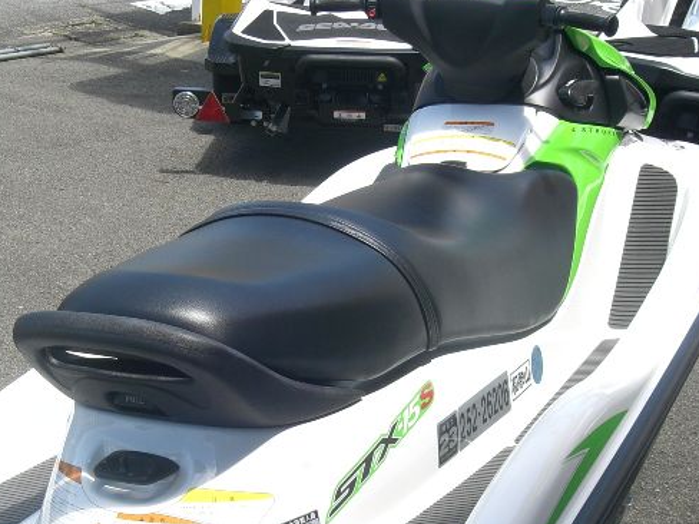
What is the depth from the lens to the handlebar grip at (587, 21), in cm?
253.4
